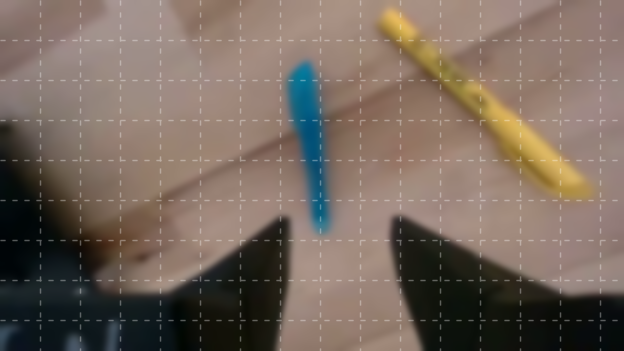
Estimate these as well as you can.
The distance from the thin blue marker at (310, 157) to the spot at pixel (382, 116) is 4.2 cm.
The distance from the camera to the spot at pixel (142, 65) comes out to 15.7 cm.
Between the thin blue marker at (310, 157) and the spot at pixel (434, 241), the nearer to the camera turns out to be the spot at pixel (434, 241).
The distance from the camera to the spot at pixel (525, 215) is 17.3 cm.
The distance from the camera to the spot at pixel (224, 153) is 16.8 cm.
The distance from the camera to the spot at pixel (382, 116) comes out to 16.1 cm.
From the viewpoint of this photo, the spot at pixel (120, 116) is 16.4 cm away.
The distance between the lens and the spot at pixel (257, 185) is 17.2 cm.
